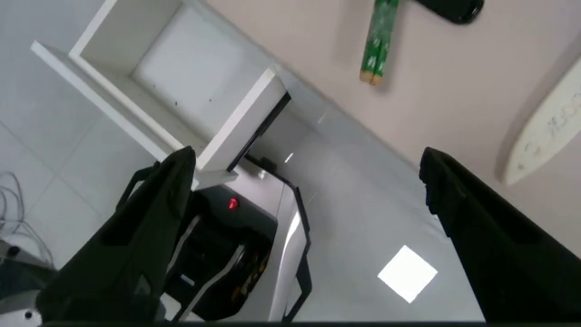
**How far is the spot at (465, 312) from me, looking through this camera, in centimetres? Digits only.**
88.1

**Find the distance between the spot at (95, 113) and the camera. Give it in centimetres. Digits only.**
105.5

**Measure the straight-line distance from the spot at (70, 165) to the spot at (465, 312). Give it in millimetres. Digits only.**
1420

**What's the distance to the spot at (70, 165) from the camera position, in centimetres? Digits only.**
109.5

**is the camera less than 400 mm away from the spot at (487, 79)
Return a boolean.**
true

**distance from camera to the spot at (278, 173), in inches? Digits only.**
35.9

